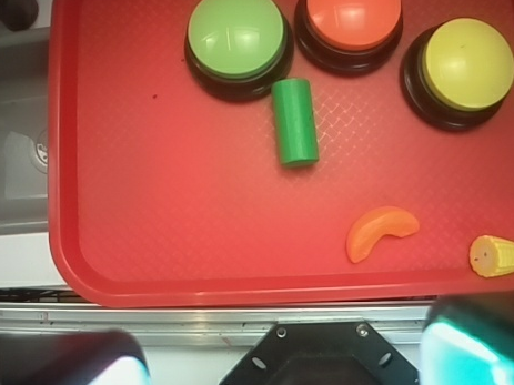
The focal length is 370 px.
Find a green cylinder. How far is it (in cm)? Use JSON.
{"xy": [295, 121], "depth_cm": 27.0}
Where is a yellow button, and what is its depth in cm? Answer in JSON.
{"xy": [467, 63], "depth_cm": 26.6}
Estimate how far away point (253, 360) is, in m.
0.269
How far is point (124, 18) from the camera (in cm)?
29.5
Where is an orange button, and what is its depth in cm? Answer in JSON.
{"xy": [353, 8], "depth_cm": 26.5}
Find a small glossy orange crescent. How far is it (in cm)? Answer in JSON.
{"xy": [379, 232], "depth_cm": 28.4}
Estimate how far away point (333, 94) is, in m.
0.298
